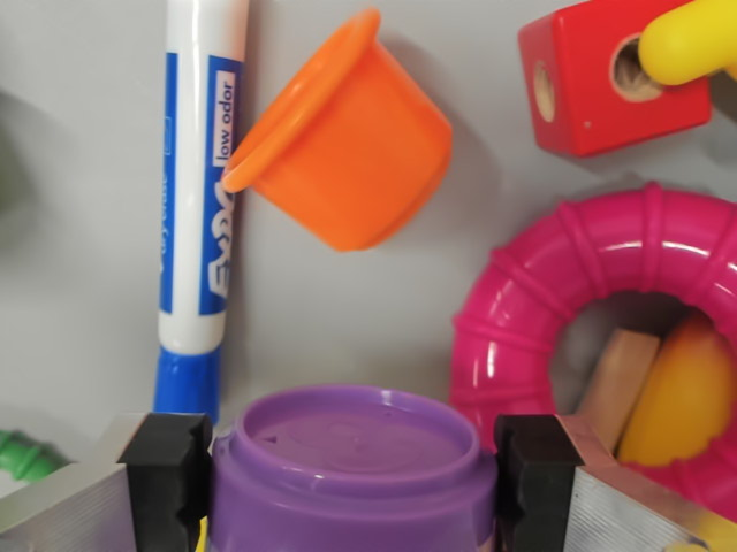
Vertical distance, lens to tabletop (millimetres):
164
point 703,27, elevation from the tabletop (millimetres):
43
